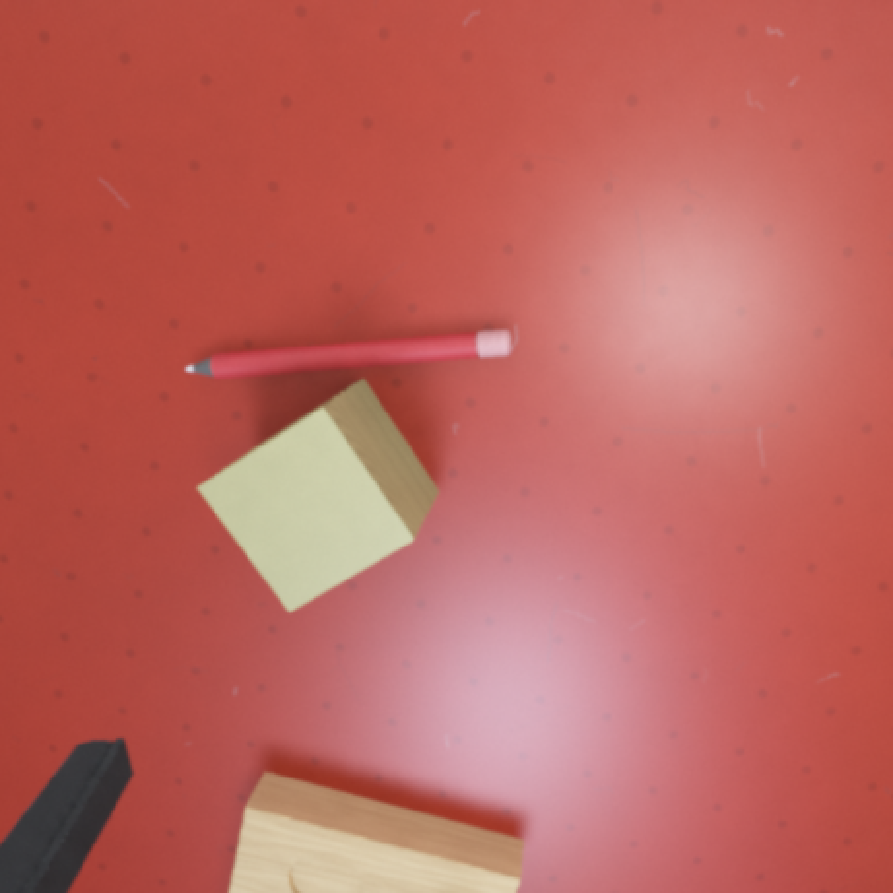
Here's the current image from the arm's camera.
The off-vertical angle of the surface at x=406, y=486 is 0°.
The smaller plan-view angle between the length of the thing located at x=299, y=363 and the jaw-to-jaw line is 7°.
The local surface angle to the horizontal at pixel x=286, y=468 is 0°.
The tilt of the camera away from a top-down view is 17°.
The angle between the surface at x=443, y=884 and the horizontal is 0°.
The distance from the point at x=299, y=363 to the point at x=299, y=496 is 2 in.
